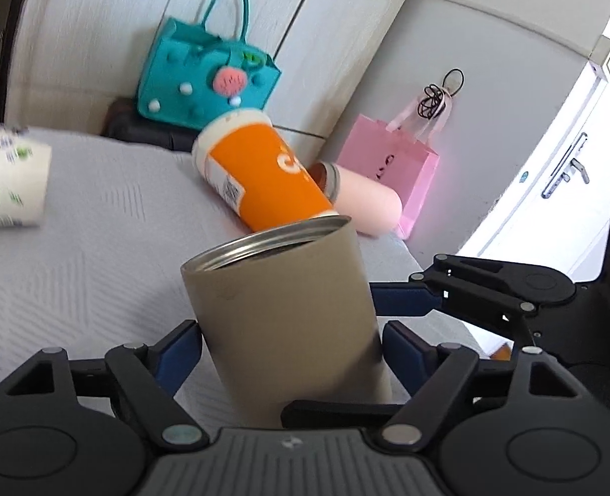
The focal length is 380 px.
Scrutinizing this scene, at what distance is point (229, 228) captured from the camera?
12.14 inches

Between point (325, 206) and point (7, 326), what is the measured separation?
0.770 ft

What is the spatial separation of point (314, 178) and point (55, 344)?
0.951ft

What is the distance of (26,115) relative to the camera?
27.23 inches

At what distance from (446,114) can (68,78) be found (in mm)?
976

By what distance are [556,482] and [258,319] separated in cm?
10.0

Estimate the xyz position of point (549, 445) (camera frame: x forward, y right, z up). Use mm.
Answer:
(47, 42, -34)

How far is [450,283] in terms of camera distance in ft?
0.591

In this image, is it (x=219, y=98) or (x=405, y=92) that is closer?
(x=219, y=98)

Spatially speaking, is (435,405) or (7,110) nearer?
(435,405)

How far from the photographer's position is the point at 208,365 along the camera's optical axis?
0.200 metres

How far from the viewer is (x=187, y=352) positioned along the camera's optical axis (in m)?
0.127

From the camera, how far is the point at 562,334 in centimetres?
13.4

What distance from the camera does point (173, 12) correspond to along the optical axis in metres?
0.727

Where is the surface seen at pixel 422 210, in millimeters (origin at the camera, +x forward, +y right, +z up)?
(978, 320, 99)

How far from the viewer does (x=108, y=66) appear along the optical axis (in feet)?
2.422

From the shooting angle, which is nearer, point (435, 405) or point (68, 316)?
point (435, 405)
